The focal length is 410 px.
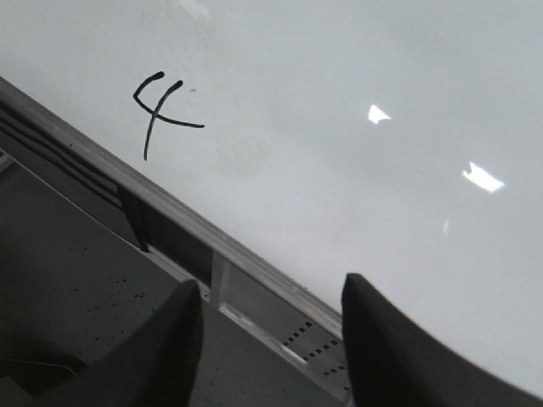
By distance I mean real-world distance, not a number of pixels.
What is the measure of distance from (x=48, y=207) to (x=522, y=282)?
1223mm

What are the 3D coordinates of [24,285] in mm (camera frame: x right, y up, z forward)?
(-657, -238, 1099)

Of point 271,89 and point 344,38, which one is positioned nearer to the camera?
point 344,38

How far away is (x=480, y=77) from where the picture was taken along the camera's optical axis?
0.854 ft

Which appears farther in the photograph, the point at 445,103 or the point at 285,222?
the point at 285,222

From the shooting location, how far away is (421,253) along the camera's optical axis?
30.2cm

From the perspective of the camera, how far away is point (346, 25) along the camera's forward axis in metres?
0.279

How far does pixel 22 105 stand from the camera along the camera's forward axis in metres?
0.386

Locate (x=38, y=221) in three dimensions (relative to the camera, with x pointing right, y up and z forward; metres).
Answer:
(-0.663, -0.076, 1.177)

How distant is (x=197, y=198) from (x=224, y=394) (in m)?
0.869

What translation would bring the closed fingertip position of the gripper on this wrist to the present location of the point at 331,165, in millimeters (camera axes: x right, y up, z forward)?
(41, 53, 191)

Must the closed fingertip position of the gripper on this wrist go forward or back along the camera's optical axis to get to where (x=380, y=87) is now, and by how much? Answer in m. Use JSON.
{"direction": "forward", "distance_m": 0.165}

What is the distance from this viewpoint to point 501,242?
28.2 centimetres

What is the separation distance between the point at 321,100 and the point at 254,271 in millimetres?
151

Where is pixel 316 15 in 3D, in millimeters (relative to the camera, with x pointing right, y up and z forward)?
(29, 121, 283)

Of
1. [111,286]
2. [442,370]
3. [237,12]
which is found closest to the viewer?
[442,370]

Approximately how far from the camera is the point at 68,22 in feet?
1.151

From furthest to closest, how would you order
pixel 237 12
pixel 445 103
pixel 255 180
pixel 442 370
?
pixel 255 180 > pixel 237 12 > pixel 445 103 > pixel 442 370

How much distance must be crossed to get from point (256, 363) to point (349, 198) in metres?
0.913

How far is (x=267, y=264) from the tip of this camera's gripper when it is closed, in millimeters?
232

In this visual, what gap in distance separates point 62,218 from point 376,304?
49.63 inches

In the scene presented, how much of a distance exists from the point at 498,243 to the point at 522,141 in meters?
0.070

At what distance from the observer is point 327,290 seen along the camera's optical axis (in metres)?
0.335

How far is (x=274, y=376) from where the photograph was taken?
3.586 feet

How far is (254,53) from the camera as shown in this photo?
0.306 m

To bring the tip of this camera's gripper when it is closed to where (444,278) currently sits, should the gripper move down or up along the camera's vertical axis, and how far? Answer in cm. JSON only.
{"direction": "down", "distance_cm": 2.9}
